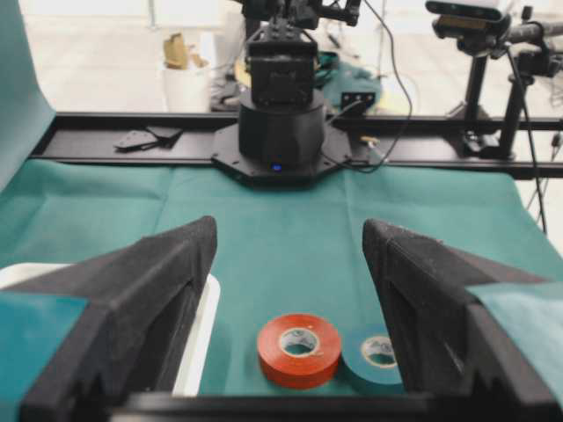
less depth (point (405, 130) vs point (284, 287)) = point (284, 287)
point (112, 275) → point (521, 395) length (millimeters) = 75
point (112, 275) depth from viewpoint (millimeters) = 108
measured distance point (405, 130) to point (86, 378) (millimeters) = 941
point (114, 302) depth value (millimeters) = 95
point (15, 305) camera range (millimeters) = 92
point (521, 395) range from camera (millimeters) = 85
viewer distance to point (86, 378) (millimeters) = 88
